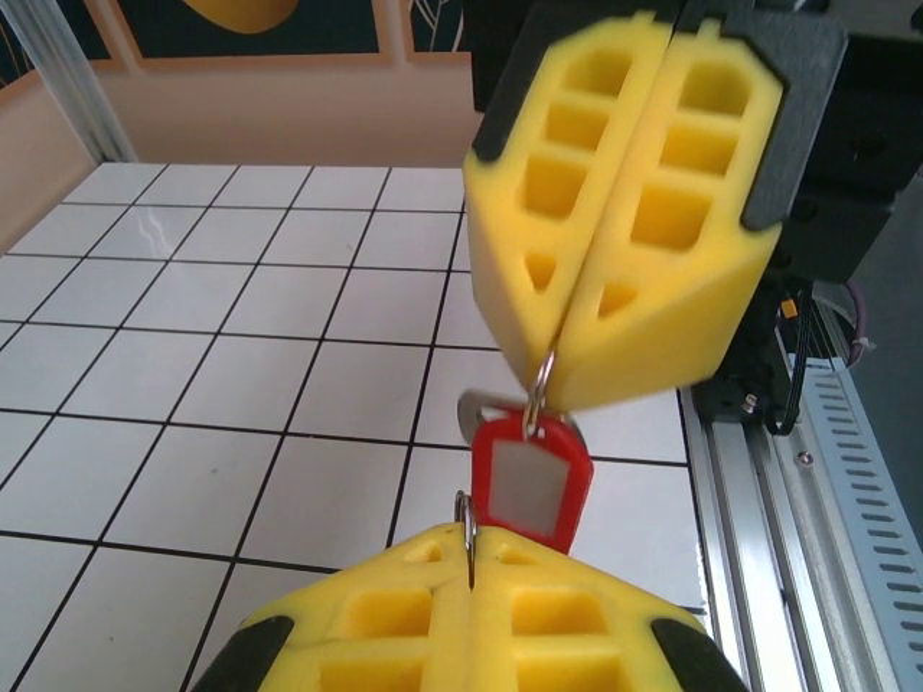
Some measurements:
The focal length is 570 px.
1. Shift needed to aim at the red-tagged key at 531,483, excluding any forward motion?
Right by 0.5in, up by 0.2in.
2. If the hand keeps moving straight where it points, how far until the fingertips are level with the red-tagged key at 531,483?
0.5in.
